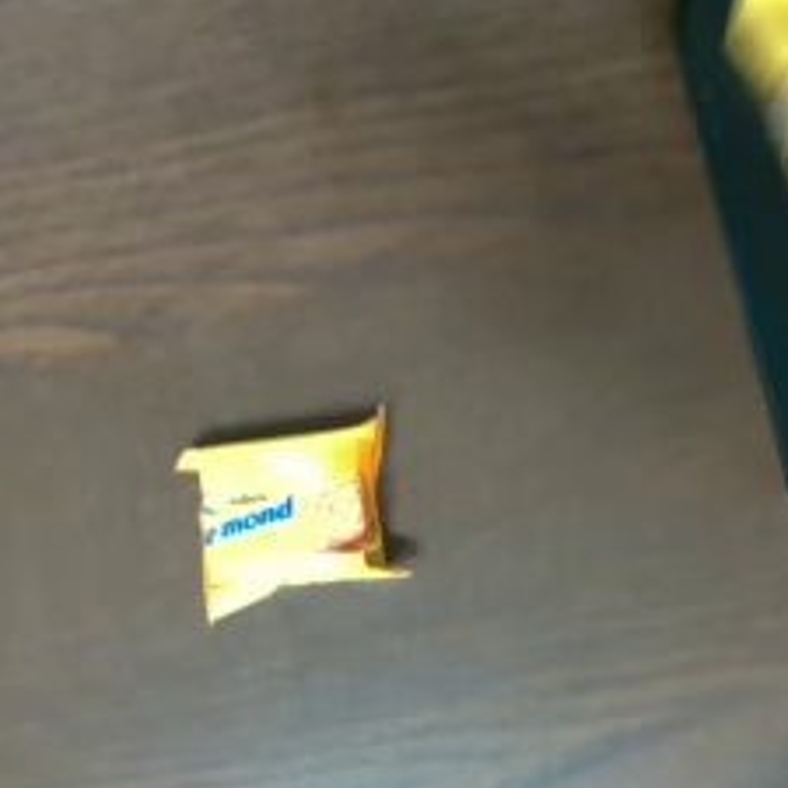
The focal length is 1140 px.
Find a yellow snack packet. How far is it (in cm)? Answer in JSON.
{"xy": [288, 488], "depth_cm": 38.4}
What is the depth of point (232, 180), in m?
0.421
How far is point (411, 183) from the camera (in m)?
0.414
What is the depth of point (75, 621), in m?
0.414
